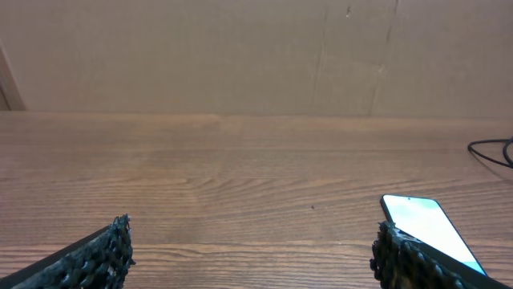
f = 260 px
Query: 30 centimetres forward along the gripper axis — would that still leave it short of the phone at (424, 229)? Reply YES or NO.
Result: NO
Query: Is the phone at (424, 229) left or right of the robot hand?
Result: right
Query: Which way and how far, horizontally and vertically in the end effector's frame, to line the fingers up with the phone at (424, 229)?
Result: right: 20.4 centimetres / down: 15.8 centimetres
